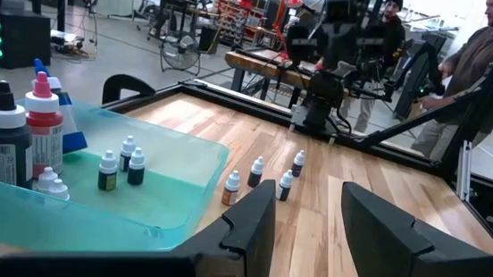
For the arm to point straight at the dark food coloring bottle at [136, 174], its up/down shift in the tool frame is 101 mm down.
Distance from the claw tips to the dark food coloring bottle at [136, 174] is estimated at 320 mm.
